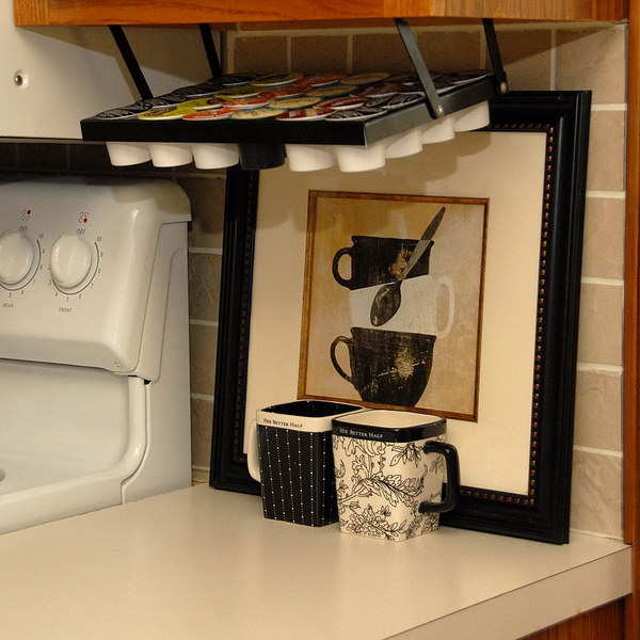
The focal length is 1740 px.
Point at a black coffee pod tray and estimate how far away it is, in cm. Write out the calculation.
Position in the image: (285, 128)
Edges: (83, 138), (499, 93)
Size in the image = √((499 − 83)² + (138 − 93)²) = 418 px
Real size ≈ 37.7 cm
Depth = focal length × real size ÷ size in the image = 1740 × 37.7 ÷ 418 = 156.9 cm
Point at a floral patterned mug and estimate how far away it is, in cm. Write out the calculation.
Position in the image: (393, 473)
Edges: (376, 410), (410, 537)
Size in the image = √((410 − 376)² + (537 − 410)²) = 131 px
Real size ≈ 12.7 cm
Depth = focal length × real size ÷ size in the image = 1740 × 12.7 ÷ 131 = 168.7 cm
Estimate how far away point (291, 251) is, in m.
1.845
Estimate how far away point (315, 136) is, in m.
1.529
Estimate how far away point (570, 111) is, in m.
1.664
